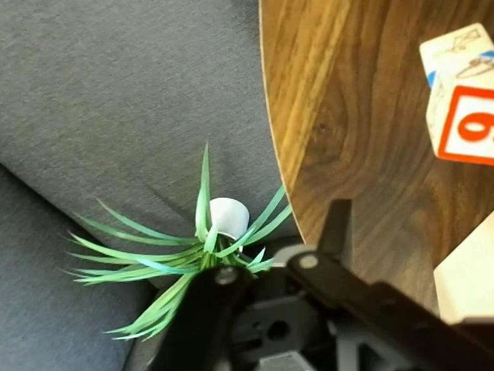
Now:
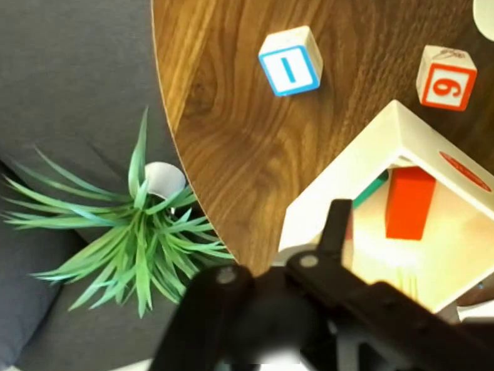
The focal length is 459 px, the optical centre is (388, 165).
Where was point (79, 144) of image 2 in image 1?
[139, 188]
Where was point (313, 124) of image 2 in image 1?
hidden
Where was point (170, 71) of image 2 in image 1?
[285, 110]
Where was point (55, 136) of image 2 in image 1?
[114, 182]
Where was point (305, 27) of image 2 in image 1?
[476, 25]
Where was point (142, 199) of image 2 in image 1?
[212, 242]
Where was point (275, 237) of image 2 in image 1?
hidden
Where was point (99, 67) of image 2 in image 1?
[152, 106]
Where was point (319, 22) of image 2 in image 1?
out of view
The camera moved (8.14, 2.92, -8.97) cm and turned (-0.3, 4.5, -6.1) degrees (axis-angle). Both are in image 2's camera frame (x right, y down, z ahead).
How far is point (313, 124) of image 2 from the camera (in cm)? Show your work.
Match in image 1: hidden, so can't triangulate
Estimated depth ~ 33.3 cm
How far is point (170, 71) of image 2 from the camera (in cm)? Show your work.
Match in image 1: (285, 110)
Lens distortion: small
Without the rotation = (285, 110) rotated by (0.3, -4.5, 6.1) degrees = (253, 94)
Shift in x = 253 - 170 = 83 px
Pixels from centre = 253 - 388 = -135 px
Depth = (focal length * move right - pixels from centre * move ahead) / shift = (459 * 8.14 - (-135) * (-8.97)) / 83 = (3736.26 - 1210.95) / 83 = 2525.31 / 83 = 30.4 cm
